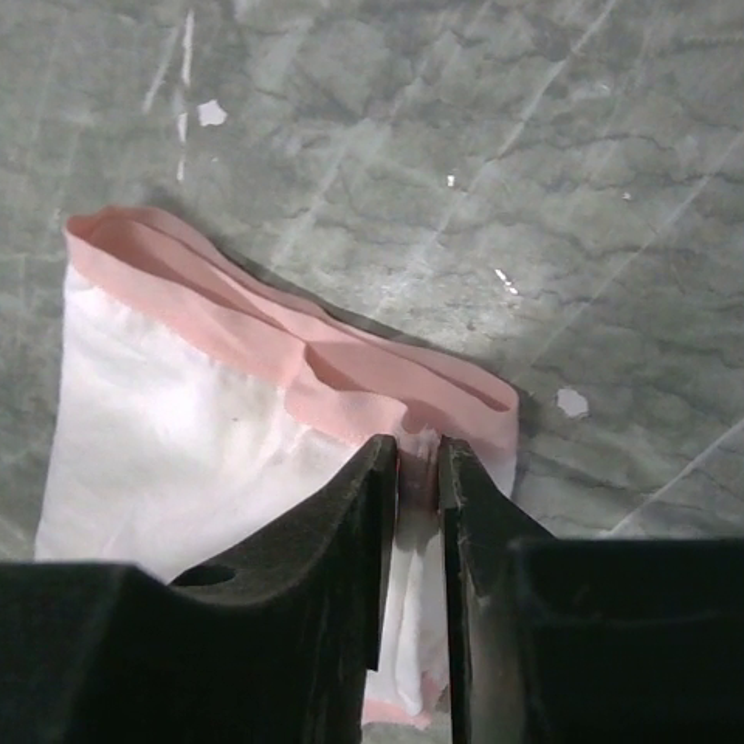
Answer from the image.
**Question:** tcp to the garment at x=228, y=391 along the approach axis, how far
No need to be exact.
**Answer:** 3 cm

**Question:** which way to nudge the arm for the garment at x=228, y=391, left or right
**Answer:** Left

